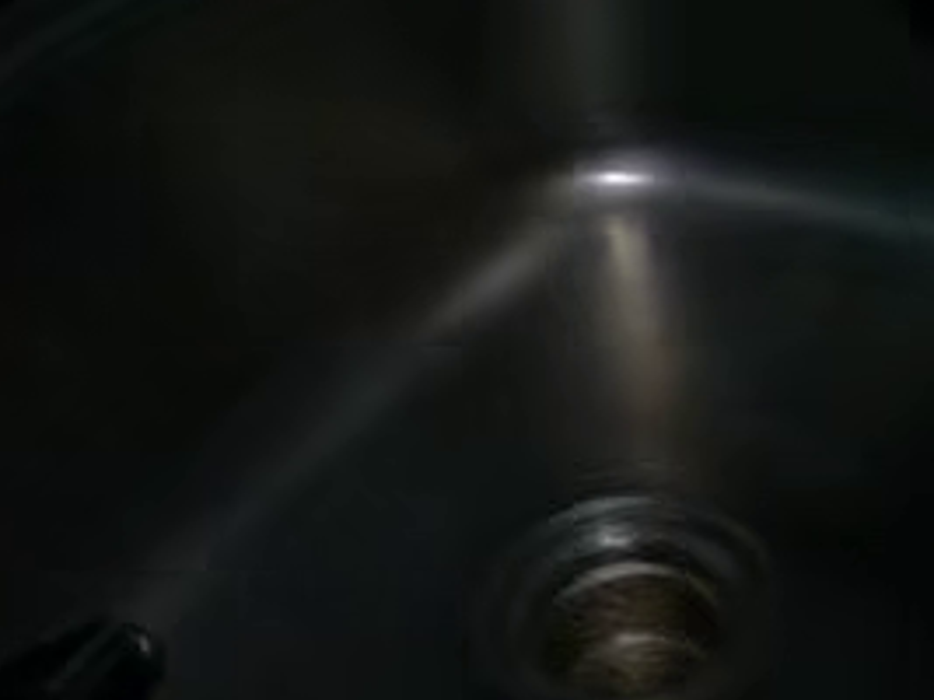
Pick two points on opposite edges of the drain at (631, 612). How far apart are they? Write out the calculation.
Physical size ≈ 10.4 cm
Opposite edges: (480, 612), (767, 612)
Size in pixels = 767 - 480 = 287 px
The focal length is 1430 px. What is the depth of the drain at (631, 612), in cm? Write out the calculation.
Depth = focal length * physical size / size in pixels = 1430 * 10.4 / 287 = 51.8 cm
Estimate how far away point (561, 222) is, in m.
0.649
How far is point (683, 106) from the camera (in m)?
0.634
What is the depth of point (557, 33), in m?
0.618
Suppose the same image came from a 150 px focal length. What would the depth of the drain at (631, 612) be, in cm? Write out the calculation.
Depth = focal length * physical size / size in pixels = 150 * 10.4 / 287 = 5.4 cm
